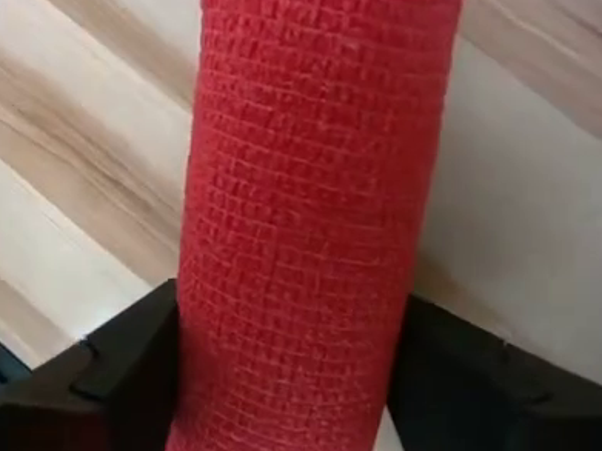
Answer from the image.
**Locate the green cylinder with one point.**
I can't spot any green cylinder.

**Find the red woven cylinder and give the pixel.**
(x=307, y=179)

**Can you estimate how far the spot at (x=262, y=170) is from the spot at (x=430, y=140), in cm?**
Roughly 2.6 cm.

